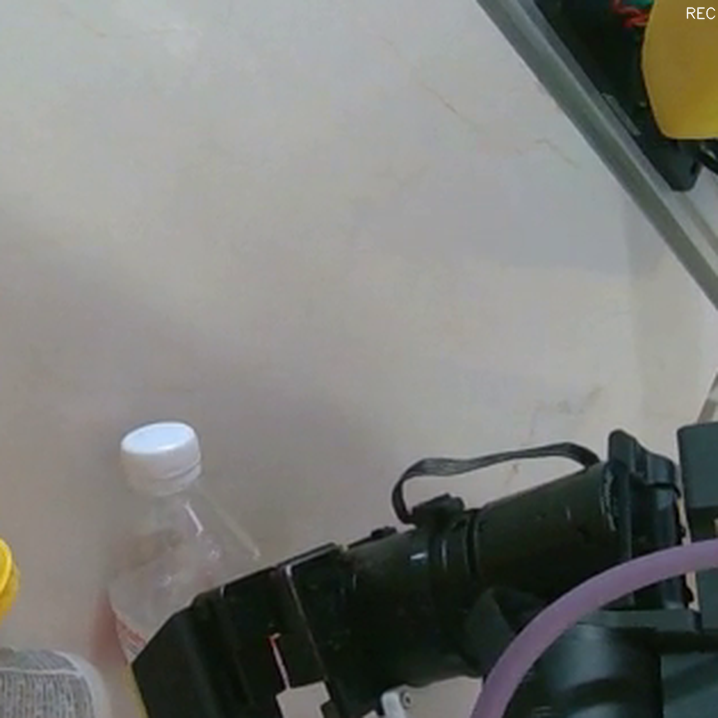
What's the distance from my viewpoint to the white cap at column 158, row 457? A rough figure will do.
36 cm
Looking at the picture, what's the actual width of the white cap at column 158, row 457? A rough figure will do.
3 cm
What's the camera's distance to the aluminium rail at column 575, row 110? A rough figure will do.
53 cm
